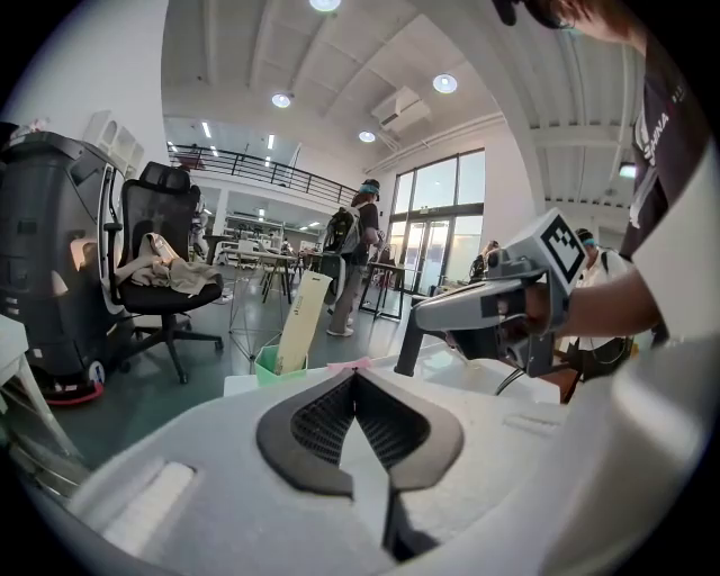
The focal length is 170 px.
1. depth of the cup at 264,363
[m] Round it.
0.20 m
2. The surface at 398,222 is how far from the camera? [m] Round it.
5.71 m
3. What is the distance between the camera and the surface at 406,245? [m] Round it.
5.41 m
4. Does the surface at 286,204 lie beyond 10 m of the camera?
No
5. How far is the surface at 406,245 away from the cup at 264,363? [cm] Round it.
567 cm
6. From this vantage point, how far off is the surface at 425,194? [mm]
4809 mm
